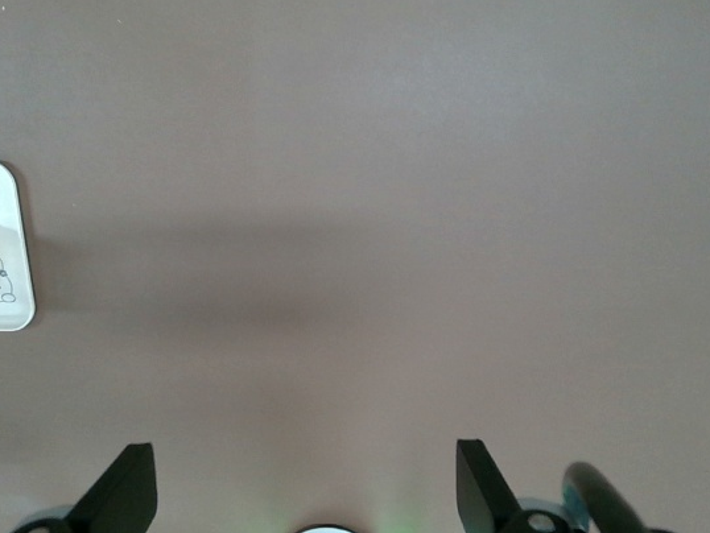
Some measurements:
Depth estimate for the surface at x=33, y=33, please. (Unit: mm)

572 millimeters.

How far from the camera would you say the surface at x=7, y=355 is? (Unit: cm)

66.6 centimeters.

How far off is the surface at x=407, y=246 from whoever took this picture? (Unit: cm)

61.9 centimeters.

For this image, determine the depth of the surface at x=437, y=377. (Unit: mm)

658 millimeters.

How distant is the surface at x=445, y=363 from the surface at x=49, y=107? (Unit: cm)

57.4 centimeters.

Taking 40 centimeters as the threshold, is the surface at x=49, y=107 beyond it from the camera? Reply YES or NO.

YES.

